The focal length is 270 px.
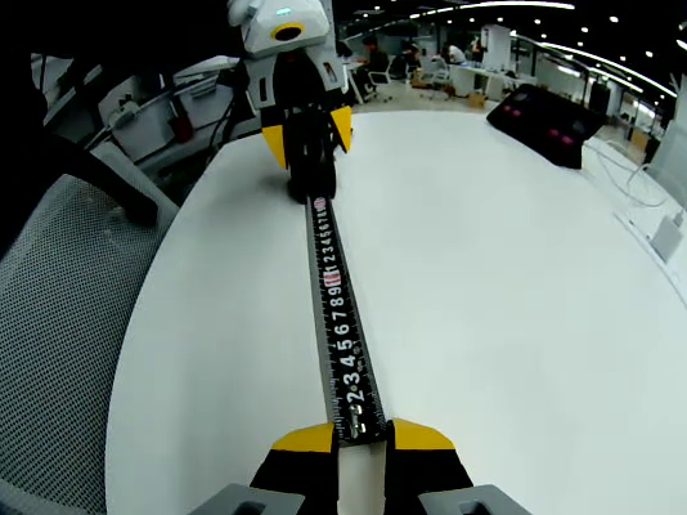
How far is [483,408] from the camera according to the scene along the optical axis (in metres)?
0.114

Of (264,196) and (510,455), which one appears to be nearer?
(510,455)

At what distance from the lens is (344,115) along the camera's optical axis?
26.4 centimetres

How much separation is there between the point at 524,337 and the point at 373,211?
0.542ft

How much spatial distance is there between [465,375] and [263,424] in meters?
0.116

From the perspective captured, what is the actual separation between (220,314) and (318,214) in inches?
4.61

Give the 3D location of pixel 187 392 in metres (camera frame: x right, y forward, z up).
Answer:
(-0.104, 0.141, -0.083)

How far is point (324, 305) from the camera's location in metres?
0.165

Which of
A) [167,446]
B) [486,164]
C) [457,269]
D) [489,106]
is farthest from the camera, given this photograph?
[489,106]

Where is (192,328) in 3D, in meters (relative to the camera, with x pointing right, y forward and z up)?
(-0.115, 0.178, -0.050)

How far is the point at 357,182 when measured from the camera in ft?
0.958

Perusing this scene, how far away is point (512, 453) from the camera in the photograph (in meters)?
0.092

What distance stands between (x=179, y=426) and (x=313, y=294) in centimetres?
12.9

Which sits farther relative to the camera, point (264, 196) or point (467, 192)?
point (264, 196)

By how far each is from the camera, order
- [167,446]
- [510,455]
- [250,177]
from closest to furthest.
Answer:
[510,455] < [167,446] < [250,177]

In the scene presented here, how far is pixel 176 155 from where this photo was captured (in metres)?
0.990

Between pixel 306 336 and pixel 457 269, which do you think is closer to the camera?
pixel 306 336

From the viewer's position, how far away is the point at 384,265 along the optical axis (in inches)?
7.75

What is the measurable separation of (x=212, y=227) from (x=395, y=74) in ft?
16.700

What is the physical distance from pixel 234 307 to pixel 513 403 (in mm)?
195

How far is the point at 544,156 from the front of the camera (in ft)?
1.096

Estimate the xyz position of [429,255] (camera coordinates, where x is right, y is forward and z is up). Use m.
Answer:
(0.064, 0.199, 0.002)

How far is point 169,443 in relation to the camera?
11.4 centimetres
